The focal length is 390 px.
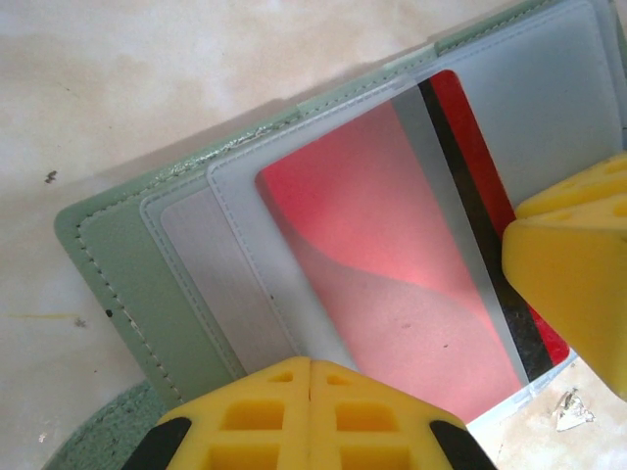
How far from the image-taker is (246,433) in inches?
2.37

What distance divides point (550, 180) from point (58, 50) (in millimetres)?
128

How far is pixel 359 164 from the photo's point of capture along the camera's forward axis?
0.09m

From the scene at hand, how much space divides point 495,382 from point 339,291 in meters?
0.06

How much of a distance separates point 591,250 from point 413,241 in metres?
0.04

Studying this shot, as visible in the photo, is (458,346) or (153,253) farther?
(458,346)

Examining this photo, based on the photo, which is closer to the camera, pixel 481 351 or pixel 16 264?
pixel 16 264

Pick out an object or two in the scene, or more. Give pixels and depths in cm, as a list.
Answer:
- red credit card [393, 254]: 9.7 cm
- grey-green card holder [115, 269]: 8.2 cm

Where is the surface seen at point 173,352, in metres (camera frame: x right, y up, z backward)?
(-0.030, -0.025, -0.086)

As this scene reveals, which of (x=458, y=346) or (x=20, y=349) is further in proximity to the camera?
(x=458, y=346)

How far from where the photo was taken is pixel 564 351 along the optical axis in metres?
0.12

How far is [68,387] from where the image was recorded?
8.4cm

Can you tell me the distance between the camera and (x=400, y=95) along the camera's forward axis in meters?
0.10

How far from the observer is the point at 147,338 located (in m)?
0.09

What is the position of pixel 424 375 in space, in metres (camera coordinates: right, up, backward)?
(0.031, -0.037, -0.102)

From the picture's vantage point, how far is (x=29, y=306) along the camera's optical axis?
81 millimetres

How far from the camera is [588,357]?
0.08m

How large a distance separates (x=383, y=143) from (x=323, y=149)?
1.5 cm
